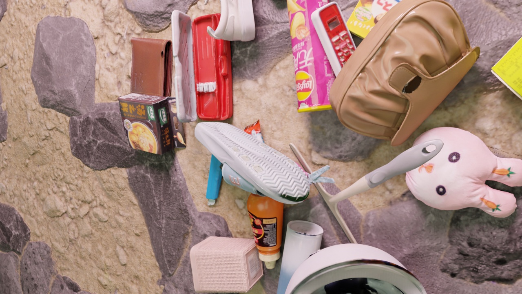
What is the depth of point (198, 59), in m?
0.65
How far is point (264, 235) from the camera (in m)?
0.66
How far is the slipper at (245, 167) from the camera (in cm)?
64.2
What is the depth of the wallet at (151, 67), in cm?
79.2
